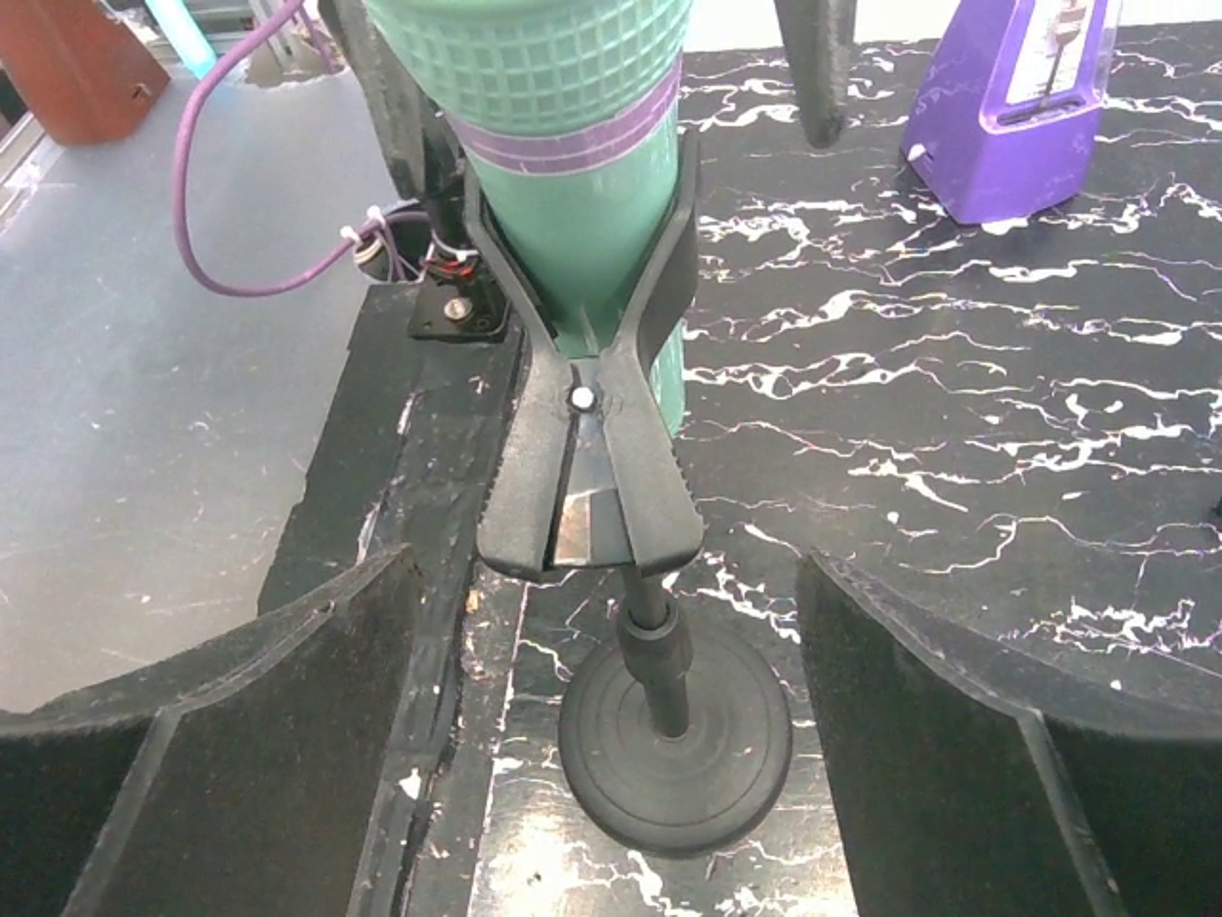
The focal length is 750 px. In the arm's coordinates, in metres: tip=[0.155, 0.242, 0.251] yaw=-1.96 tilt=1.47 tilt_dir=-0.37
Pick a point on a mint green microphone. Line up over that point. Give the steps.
Mint green microphone: pixel (531, 65)
Going straight down, the gripper lands at: (604, 565)
Offset right in the image ≈ 0.001 m
Offset up in the image ≈ 0.018 m
Image right, in the arm's axes = (cos(yaw), sin(yaw)) = (cos(-1.96), sin(-1.96)) = (-0.379, -0.925)
Image up, in the arm's axes = (-sin(yaw), cos(yaw)) = (0.925, -0.379)
Move = offset right × image right + offset up × image up = 0.001 × (-0.379, -0.925) + 0.018 × (0.925, -0.379) = (0.016, -0.008) m
Goal = tip + move = (0.155, 0.242) + (0.016, -0.008) = (0.171, 0.234) m
Distance to move = √(0.016² + (-0.008)²) = 0.018 m
Already lined up (within 0.02 m)? 0.018 < 0.02, so yes
